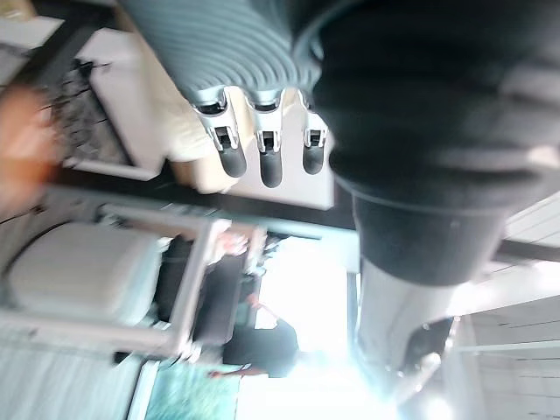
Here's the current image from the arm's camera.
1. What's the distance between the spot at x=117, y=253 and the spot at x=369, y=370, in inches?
45.0 in
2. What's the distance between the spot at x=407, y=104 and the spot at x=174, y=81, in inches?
2.6 in
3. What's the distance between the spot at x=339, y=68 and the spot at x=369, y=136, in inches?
0.6 in
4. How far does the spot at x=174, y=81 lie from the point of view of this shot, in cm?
8.0 cm.
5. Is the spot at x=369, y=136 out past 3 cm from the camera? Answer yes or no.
yes
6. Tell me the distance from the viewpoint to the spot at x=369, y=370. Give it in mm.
Close to 91 mm.
